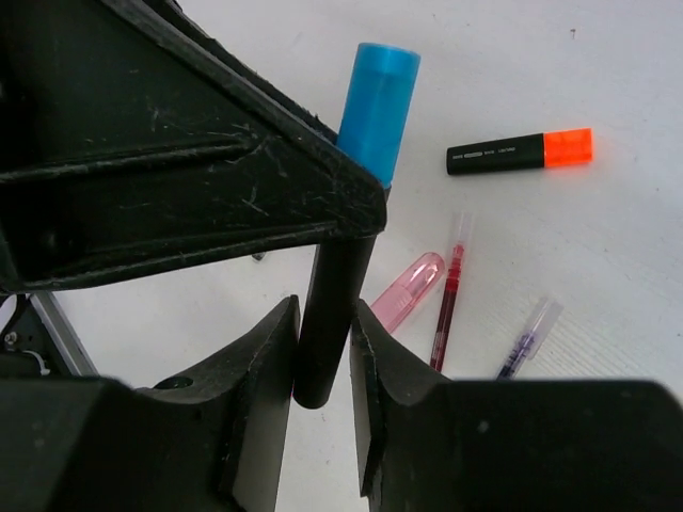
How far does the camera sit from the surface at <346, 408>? It's roughly 33.1 cm from the lens.
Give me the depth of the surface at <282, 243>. Estimated at 9.7 cm.
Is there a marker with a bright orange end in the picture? Yes, a black marker with a bright orange end is lying on the white surface.
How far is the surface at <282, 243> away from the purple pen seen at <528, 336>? About 24.8 cm apart.
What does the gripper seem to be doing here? It seems to be picking up or moving a black marker with a blue cap.
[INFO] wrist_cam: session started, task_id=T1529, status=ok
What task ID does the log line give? T1529
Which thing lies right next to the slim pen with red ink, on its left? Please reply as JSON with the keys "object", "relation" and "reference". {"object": "translucent pink rounded item", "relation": "next to", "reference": "slim pen with red ink"}
